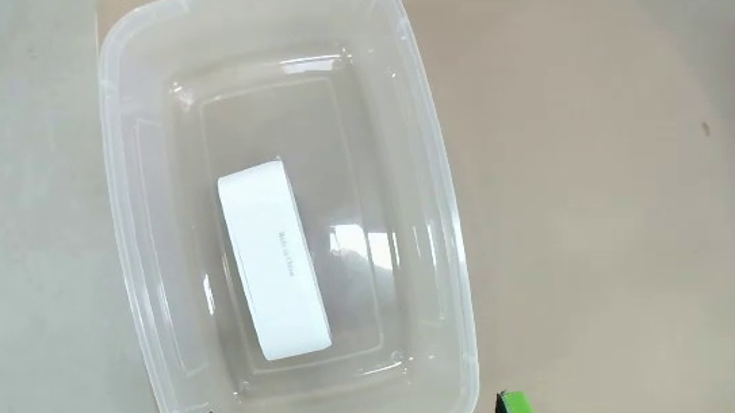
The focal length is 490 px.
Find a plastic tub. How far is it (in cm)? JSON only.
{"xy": [295, 68], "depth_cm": 39.0}
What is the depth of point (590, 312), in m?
0.417
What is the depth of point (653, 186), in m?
0.411
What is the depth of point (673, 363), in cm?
42.6
